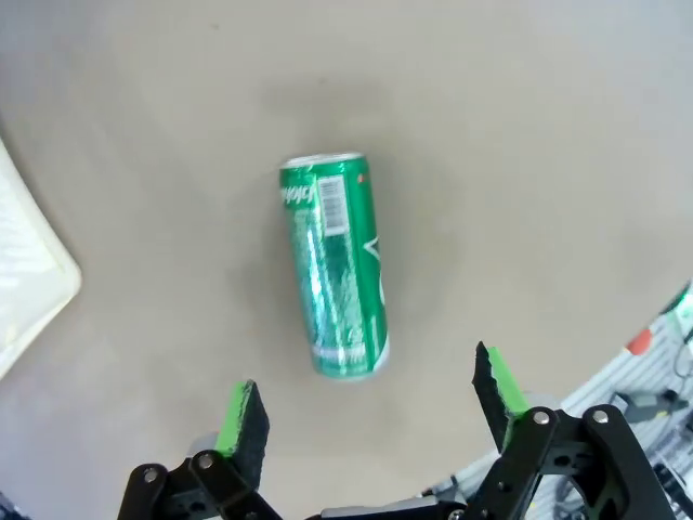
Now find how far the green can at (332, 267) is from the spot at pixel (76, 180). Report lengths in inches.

7.6 inches.

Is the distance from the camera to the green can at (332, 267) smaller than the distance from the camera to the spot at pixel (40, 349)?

Yes.

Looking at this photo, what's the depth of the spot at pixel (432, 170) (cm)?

25.2 centimeters.

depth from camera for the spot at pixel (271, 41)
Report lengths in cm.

21.8 centimeters.

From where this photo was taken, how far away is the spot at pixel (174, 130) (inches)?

8.9 inches.

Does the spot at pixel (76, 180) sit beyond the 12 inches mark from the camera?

No.

